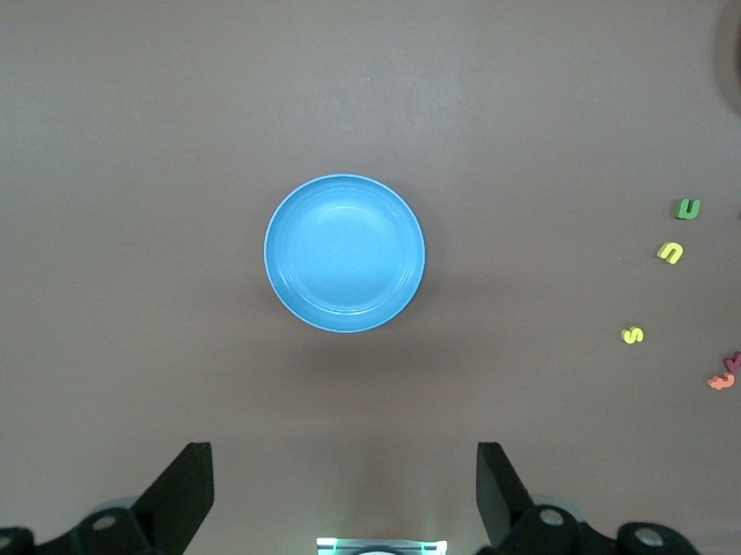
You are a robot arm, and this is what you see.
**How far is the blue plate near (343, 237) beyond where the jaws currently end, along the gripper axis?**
40 centimetres or so.

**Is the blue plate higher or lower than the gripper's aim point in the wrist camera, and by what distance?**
I'd say 8 centimetres up.

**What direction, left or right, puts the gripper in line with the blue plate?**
Left, judging by the image.

